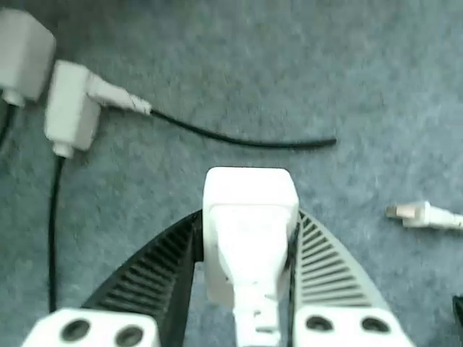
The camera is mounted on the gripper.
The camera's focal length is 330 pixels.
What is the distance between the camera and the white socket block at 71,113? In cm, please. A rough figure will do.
Roughly 21 centimeters.

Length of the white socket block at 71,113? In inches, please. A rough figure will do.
Around 2 inches long.

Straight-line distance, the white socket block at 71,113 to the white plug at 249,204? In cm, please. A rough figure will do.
About 15 centimeters.

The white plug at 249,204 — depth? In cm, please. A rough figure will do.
Roughly 11 centimeters from the viewpoint.

